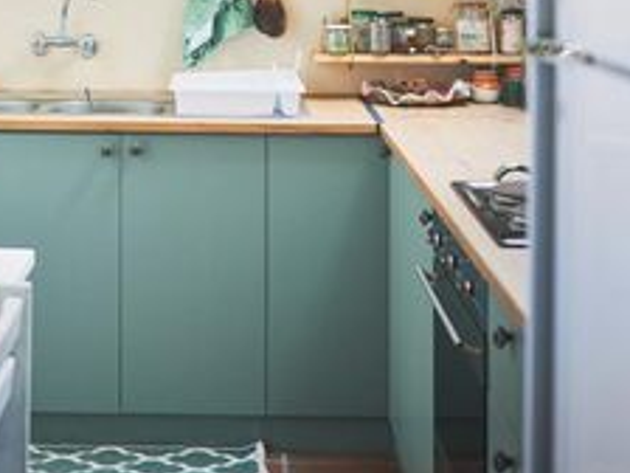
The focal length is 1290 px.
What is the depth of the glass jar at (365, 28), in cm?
409.8
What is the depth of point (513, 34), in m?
3.998
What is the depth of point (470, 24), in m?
4.062
